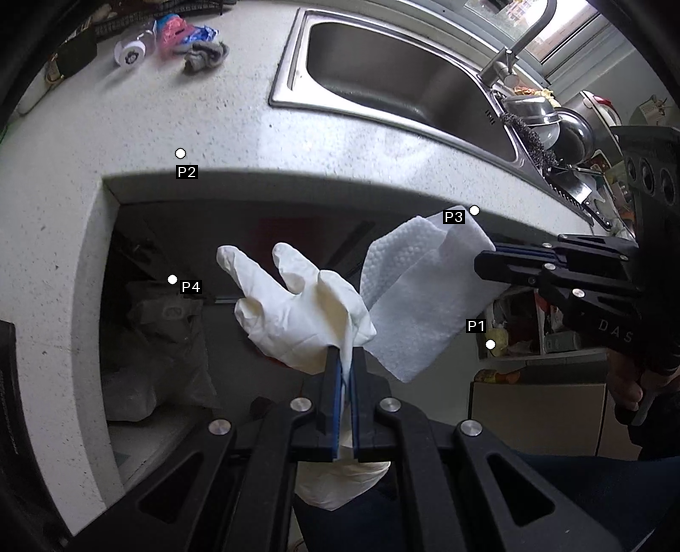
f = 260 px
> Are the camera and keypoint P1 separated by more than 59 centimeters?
yep
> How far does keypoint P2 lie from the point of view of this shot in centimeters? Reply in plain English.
Keypoint P2 appears at a camera distance of 15.8 centimeters.
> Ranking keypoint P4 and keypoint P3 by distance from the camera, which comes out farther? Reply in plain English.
Of keypoint P4 and keypoint P3, the one farther from the camera is keypoint P4.
